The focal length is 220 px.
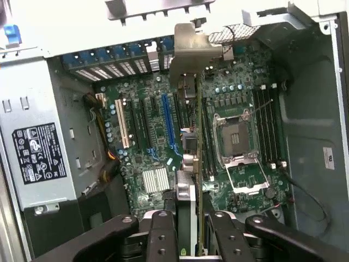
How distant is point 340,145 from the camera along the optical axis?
0.27 meters

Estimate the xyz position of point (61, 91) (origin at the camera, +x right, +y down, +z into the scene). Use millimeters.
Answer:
(-137, -52, 262)

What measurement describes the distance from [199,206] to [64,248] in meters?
0.07

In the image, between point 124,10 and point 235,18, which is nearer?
point 235,18

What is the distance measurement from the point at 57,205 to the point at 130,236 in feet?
0.65

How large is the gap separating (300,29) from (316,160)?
190 mm

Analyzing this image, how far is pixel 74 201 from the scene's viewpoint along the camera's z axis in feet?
0.82

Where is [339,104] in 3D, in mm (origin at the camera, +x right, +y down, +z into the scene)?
(198, -35, 254)

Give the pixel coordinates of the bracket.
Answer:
(191,54)

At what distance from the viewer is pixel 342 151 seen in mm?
267

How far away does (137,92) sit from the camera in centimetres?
38.6

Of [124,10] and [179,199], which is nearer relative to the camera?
[179,199]

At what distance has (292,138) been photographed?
1.240 feet

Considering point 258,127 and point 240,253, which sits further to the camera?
point 258,127

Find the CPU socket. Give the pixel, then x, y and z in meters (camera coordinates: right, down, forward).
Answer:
(234,136), at (0.112, 0.006, 0.396)

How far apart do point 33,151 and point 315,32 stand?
365 mm

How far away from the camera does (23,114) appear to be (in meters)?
0.24

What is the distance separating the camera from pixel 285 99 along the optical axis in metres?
0.38

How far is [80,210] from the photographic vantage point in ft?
0.82
